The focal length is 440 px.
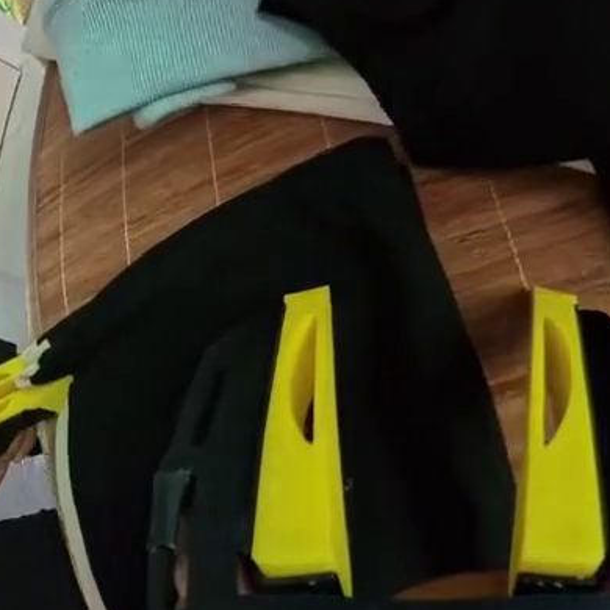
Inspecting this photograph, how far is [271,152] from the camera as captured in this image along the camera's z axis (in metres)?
0.191

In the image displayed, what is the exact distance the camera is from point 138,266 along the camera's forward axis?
206 mm

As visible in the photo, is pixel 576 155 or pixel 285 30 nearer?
pixel 576 155

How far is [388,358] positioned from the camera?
0.489 ft

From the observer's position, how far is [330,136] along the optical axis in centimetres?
17.9

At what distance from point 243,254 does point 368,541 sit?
12.1 centimetres

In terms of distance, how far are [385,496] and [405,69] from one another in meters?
0.151

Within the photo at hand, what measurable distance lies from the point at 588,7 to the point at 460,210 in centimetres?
8.5

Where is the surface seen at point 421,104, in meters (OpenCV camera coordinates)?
(0.039, -0.073, 0.144)

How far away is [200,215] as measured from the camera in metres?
0.199

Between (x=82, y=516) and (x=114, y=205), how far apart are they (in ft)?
0.524

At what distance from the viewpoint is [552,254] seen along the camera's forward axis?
0.444 feet

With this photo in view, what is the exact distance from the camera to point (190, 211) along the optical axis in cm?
20.6

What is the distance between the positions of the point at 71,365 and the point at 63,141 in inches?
6.10

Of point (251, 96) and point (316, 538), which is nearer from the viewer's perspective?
point (316, 538)

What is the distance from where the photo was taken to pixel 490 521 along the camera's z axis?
125 mm

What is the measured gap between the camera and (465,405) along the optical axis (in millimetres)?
134

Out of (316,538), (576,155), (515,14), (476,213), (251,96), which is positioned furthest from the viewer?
(251,96)

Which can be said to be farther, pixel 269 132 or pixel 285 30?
pixel 269 132

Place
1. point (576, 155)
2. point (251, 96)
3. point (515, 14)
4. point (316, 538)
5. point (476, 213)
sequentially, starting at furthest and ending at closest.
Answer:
point (251, 96)
point (476, 213)
point (576, 155)
point (515, 14)
point (316, 538)

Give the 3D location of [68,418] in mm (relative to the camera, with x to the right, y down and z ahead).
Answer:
(-126, 56, 213)

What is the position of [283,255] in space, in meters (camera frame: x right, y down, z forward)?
(-0.009, -0.019, 0.173)

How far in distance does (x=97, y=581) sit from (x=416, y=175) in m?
0.243
